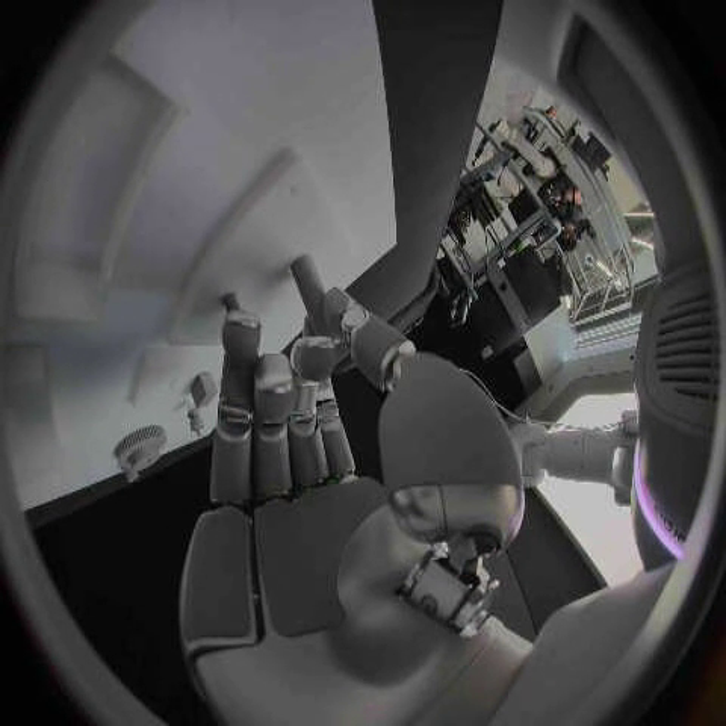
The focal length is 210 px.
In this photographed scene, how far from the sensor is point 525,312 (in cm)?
92.0

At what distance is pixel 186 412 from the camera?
179 mm

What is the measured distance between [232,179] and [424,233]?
0.834 ft

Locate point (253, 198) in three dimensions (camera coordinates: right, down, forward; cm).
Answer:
(-4.6, -5.8, 7.3)

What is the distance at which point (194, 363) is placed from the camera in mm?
131

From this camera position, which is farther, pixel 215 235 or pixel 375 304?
pixel 375 304

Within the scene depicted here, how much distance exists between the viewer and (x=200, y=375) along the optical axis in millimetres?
141

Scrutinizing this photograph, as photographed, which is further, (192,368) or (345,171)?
(192,368)

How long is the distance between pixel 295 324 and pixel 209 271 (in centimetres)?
13.5

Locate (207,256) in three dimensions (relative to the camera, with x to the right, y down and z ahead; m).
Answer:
(-0.072, -0.041, 0.079)

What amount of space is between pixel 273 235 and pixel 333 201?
0.135 feet

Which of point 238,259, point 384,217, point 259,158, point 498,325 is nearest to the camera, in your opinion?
point 259,158

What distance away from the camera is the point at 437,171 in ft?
0.49

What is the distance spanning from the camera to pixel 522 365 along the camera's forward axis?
292.1 centimetres

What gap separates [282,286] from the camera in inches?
5.65

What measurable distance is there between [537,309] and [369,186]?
1.24m

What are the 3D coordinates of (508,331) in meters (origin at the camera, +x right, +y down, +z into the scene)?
(0.888, -0.141, 0.995)

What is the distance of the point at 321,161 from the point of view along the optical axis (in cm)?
8.2

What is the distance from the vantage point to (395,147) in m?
0.10

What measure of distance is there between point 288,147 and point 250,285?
0.07m

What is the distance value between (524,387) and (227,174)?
419.2 centimetres

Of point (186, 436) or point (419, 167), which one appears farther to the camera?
point (186, 436)

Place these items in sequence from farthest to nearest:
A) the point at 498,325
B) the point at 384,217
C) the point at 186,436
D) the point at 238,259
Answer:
the point at 498,325, the point at 186,436, the point at 384,217, the point at 238,259
